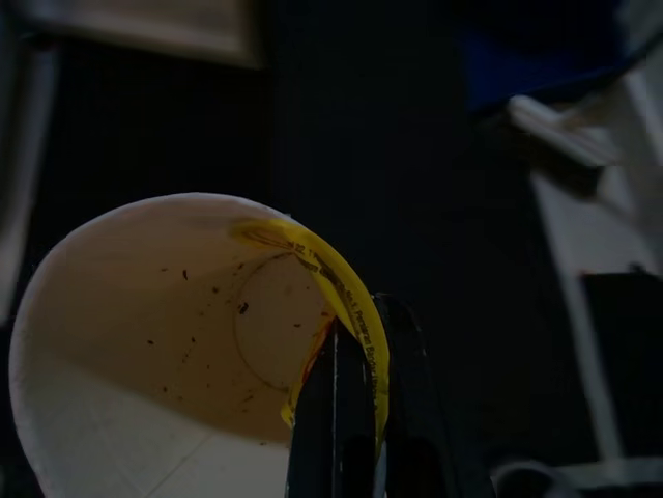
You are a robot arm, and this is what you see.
Input: I'd like the distance from the camera to pixel 415,415. In inches, please.
Output: approximately 2.6 inches
Input: Roughly how far is pixel 73,463 from pixel 253,284 in the actual scene? In inches, please.
Output: approximately 2.9 inches
Input: distance from camera to pixel 306,390? In inches, please.
Output: approximately 2.7 inches
Input: Which is at a greater distance from the camera, pixel 455,115 or pixel 73,463?
Output: pixel 455,115
Input: For pixel 253,284 and pixel 60,429, whose distance to the camera is larger?
Output: pixel 253,284
Input: Pixel 600,281 to pixel 415,415, how far? In inches, please.
Output: approximately 32.5 inches
Input: How far is pixel 600,281 from where the picture was taken? In inches, please.
Output: approximately 29.3 inches
